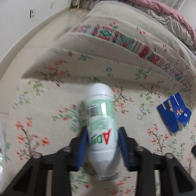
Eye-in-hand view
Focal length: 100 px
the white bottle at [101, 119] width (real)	1.3 inches.
